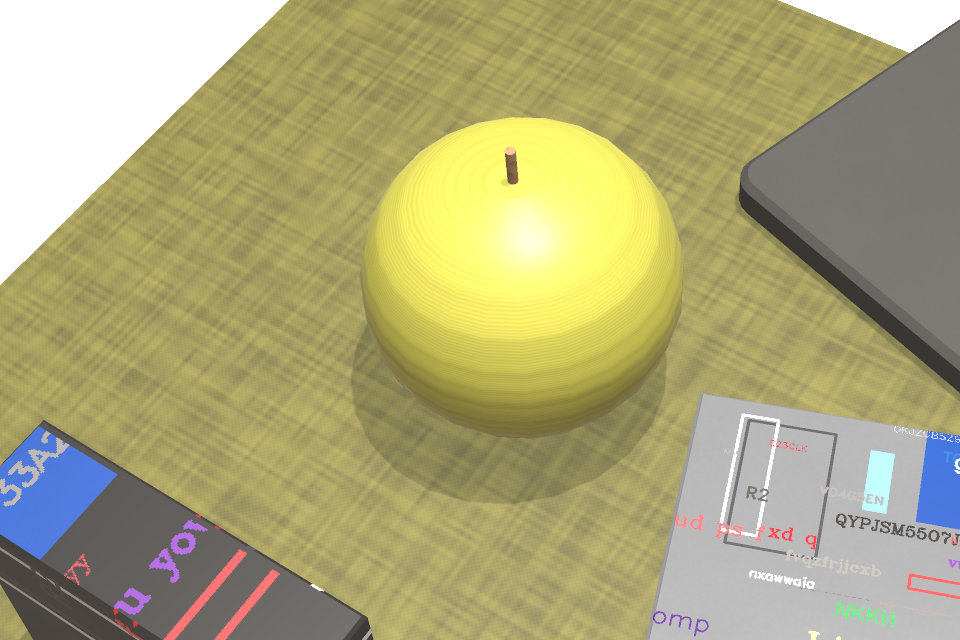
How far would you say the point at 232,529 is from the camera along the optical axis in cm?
45.3

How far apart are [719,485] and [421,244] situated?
9.4 cm

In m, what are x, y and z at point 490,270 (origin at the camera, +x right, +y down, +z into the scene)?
(0.002, -0.011, 0.410)

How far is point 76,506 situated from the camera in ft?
1.231

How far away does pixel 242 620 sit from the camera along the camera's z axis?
0.357 meters

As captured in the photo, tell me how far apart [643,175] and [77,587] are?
164mm

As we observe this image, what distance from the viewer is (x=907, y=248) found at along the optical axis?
47.4 centimetres

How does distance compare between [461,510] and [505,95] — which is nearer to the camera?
[461,510]

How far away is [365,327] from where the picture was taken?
0.487 meters

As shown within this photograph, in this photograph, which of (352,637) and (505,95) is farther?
(505,95)

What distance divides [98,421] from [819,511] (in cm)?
20.1

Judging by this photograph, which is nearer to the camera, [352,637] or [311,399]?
[352,637]

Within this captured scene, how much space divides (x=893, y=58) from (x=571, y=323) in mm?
173

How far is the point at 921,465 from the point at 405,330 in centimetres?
12.2

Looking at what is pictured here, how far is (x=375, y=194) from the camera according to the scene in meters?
0.515

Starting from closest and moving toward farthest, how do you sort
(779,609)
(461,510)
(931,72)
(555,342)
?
(779,609)
(555,342)
(461,510)
(931,72)

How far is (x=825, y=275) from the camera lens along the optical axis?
1.579 ft

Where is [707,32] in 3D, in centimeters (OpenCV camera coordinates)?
(6.7, -8.5, 54.2)

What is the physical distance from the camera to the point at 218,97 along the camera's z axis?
542 mm

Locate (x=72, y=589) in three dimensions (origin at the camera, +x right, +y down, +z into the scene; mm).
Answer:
(-82, 54, 366)

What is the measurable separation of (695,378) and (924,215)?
2.96 inches

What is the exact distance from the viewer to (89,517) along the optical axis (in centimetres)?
37.3

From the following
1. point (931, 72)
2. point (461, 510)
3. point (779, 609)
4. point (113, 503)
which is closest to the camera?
point (779, 609)
